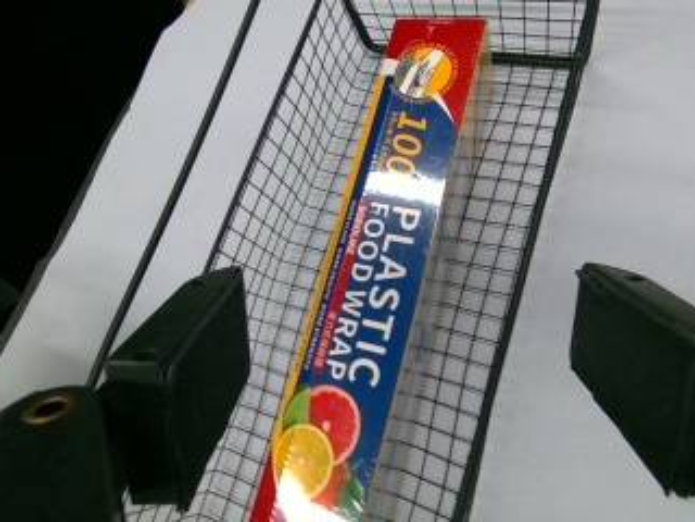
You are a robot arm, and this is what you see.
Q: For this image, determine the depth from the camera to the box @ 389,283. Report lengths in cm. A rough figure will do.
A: About 22 centimetres
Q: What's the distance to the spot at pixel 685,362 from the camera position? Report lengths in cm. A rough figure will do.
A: About 6 centimetres
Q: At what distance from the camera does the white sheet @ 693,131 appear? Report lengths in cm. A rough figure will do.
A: About 24 centimetres
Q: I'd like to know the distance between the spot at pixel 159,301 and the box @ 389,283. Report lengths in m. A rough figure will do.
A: About 0.19 metres
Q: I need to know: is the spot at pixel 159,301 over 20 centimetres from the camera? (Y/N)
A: Y
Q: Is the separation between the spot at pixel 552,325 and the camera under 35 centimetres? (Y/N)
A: Y
